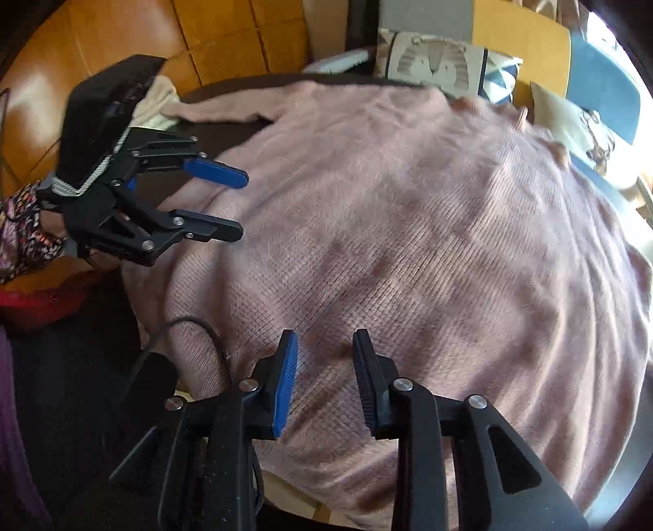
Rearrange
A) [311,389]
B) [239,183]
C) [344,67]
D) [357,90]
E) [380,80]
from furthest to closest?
[344,67] → [380,80] → [357,90] → [239,183] → [311,389]

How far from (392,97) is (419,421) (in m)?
0.404

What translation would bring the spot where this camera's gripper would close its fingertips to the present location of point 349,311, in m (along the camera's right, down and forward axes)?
(0.016, -0.012, 0.023)

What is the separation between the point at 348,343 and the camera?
141 millimetres

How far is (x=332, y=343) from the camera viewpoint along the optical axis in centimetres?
14.4

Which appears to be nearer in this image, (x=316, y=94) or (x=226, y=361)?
(x=226, y=361)

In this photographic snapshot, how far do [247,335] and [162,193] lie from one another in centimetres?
27.9

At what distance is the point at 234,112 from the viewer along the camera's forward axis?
370 mm

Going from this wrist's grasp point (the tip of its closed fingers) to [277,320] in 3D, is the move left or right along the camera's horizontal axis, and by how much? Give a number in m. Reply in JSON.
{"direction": "left", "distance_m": 0.030}

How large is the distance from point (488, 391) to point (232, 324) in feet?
0.559

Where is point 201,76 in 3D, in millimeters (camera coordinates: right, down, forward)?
(-486, -782, 692)

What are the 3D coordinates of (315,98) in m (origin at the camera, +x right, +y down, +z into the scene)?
(-0.011, -0.274, 0.329)

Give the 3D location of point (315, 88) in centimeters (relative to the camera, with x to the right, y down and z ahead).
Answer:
(-1.2, -32.1, 35.5)

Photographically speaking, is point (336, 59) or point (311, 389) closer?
point (311, 389)

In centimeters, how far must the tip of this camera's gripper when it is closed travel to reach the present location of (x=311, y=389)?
3.1

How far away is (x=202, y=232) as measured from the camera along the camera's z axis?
167mm

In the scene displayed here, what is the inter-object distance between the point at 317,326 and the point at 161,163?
0.203 meters

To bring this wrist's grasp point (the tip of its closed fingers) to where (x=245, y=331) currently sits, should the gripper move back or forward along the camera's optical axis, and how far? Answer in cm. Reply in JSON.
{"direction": "forward", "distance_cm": 2.6}

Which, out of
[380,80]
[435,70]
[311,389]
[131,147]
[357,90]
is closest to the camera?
[311,389]

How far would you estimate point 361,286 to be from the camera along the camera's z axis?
16.0 cm

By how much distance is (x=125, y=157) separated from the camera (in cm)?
15.0

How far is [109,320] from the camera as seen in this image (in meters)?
0.235

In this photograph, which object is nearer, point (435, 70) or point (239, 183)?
point (239, 183)

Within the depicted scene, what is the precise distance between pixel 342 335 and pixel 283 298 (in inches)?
1.86

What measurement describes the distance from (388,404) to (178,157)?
0.252 meters

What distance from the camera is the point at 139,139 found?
16.7 cm

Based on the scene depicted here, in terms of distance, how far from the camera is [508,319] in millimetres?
134
